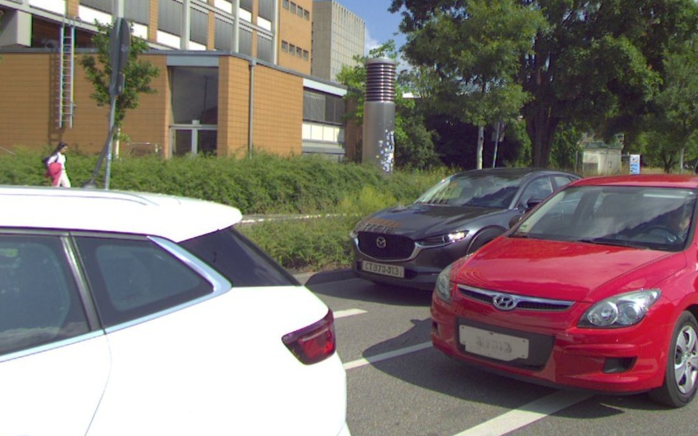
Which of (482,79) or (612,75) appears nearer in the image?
(482,79)

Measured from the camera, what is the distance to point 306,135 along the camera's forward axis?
31.3 metres

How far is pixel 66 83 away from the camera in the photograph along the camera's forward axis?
25609 mm

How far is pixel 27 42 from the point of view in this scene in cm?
3020

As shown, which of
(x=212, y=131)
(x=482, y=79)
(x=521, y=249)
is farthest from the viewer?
(x=212, y=131)

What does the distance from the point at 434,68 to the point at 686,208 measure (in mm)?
7503

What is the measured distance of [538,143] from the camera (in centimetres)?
3430

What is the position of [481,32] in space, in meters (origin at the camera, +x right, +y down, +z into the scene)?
(2.57, -3.45, 12.83)

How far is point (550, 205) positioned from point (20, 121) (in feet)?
82.3

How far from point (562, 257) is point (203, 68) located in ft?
74.1

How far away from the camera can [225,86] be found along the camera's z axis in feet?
79.6

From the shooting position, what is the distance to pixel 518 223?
5.80 meters

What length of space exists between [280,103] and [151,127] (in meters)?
5.67

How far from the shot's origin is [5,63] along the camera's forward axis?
2606 centimetres

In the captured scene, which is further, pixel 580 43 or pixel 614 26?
pixel 580 43

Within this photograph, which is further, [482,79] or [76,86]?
[76,86]

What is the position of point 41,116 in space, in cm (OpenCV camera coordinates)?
(-1201, -380, 2595)

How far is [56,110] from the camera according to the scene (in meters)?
25.8

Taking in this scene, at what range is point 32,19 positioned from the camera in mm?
31272

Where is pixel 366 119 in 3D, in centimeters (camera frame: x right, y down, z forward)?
(51, -282, 1977)

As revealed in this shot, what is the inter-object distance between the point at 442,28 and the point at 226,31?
1512 inches

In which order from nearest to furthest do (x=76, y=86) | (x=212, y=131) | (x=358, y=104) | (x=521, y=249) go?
(x=521, y=249) → (x=358, y=104) → (x=76, y=86) → (x=212, y=131)

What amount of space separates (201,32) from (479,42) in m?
36.0
